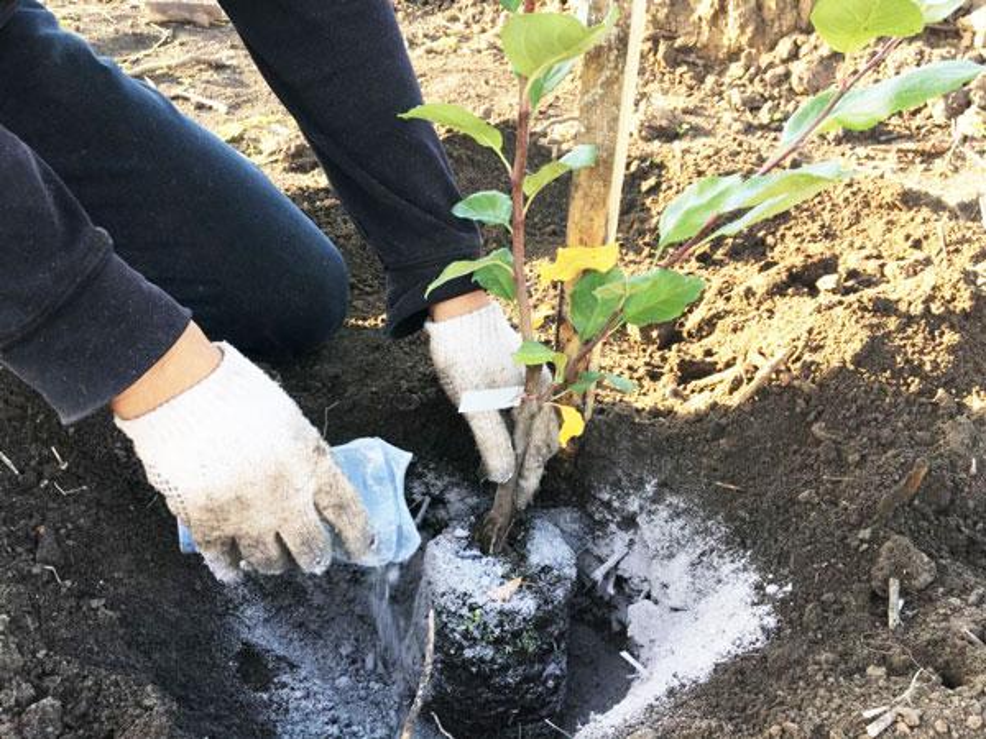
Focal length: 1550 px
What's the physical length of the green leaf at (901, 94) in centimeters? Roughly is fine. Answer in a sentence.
Measured along its longest side, the green leaf at (901, 94) is about 10 centimeters.
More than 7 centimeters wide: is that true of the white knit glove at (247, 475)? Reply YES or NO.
YES.
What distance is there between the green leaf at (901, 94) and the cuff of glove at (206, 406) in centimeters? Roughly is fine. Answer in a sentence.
From the green leaf at (901, 94) to the cuff of glove at (206, 406) it is 51 centimeters.
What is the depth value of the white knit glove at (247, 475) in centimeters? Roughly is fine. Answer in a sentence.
Seen from the camera, the white knit glove at (247, 475) lies at a depth of 110 centimeters.
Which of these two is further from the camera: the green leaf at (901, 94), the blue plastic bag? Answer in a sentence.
Out of the green leaf at (901, 94) and the blue plastic bag, the one further from the camera is the blue plastic bag.
